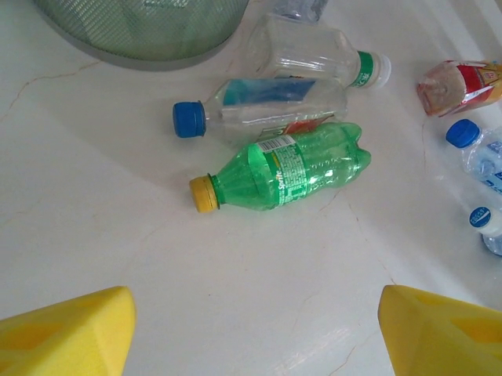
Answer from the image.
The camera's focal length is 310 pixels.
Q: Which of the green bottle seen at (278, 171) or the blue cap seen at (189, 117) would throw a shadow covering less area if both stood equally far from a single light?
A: the blue cap
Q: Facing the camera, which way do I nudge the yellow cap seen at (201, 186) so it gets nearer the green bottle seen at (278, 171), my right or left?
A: left
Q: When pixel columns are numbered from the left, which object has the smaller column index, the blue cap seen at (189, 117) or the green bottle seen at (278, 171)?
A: the blue cap
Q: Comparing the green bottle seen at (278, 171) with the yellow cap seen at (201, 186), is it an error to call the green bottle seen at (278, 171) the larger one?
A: no
